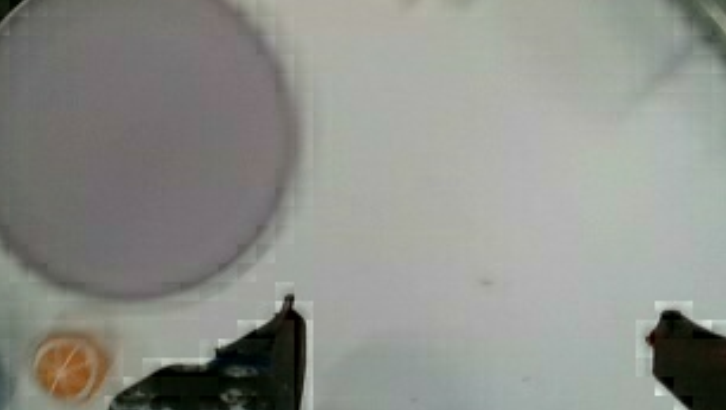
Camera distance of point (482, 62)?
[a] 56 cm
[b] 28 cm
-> a
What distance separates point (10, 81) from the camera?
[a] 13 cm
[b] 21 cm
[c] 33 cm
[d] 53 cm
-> d
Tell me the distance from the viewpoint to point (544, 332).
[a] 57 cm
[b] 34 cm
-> a
